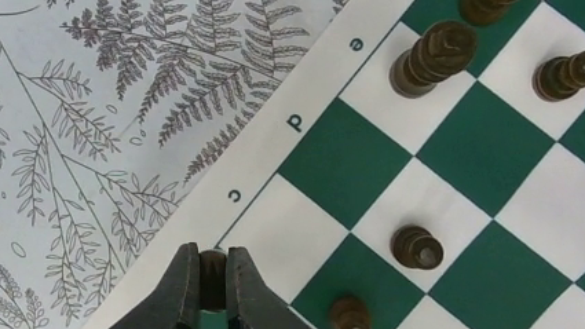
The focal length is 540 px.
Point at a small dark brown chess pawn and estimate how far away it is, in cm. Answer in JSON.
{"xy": [562, 76], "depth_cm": 18.3}
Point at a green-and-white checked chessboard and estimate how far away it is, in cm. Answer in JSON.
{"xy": [525, 183], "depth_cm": 20.0}
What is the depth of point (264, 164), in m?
0.213
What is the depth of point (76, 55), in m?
0.223
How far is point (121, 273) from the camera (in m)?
0.222
